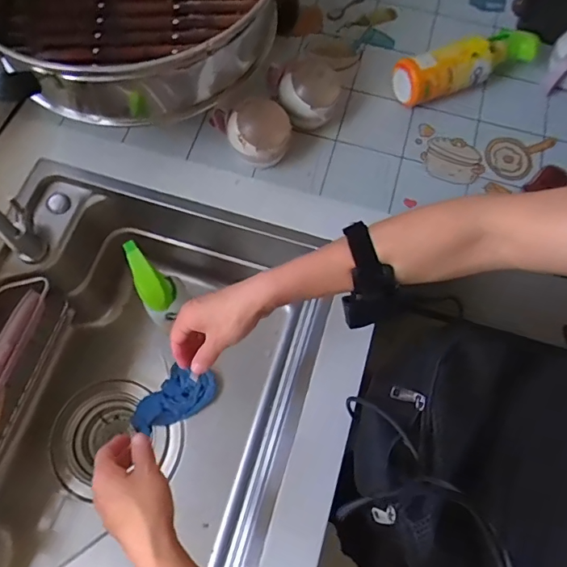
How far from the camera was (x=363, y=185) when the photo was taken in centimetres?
64.3

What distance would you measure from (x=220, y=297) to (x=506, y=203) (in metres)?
0.27

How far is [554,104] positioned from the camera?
0.73 meters

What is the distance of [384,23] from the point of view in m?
0.80

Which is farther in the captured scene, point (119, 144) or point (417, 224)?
point (119, 144)

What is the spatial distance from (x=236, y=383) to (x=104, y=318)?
0.26 meters

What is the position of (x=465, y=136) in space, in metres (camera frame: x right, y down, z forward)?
(0.279, -0.226, 0.706)

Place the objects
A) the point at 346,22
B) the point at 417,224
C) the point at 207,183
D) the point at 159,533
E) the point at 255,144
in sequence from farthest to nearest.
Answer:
the point at 346,22
the point at 207,183
the point at 255,144
the point at 417,224
the point at 159,533

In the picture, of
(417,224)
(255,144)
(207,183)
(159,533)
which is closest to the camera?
(159,533)

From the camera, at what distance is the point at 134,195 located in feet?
2.10

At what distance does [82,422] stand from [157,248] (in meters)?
0.31

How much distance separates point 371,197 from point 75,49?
43.8cm

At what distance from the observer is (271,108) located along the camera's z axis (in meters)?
0.61

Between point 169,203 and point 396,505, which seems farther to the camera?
point 169,203

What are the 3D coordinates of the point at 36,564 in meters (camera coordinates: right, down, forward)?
(-0.452, 0.515, 0.840)

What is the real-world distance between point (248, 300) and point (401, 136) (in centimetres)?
39.6

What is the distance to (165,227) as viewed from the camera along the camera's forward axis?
2.308 ft

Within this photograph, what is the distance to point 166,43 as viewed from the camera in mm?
595

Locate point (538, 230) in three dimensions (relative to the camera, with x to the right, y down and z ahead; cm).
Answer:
(18.8, -3.9, 34.1)

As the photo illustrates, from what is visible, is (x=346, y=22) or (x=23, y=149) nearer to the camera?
(x=23, y=149)

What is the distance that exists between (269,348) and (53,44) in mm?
543

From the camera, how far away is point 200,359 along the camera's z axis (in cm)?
47.0

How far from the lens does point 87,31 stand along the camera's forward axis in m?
0.60
